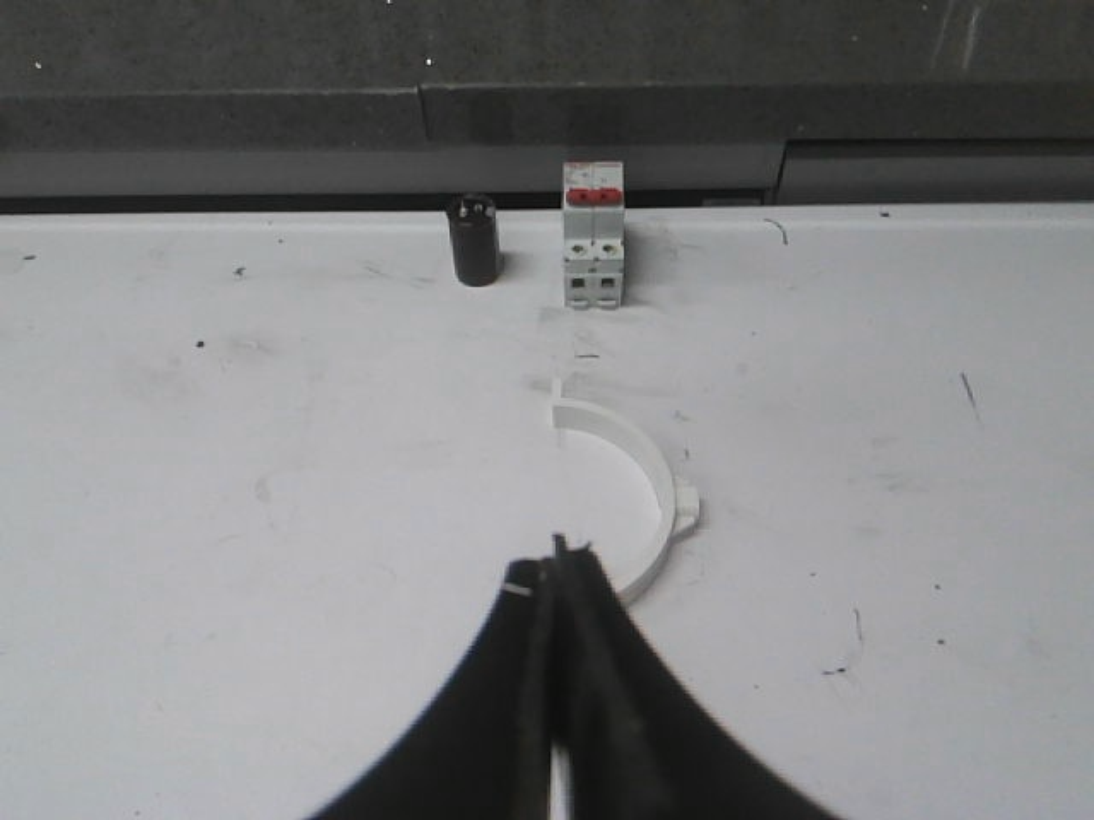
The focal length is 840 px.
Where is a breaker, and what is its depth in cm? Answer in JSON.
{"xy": [594, 236], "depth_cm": 48.8}
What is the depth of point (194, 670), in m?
0.38
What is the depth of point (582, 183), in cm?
48.0
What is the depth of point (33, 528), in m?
0.43
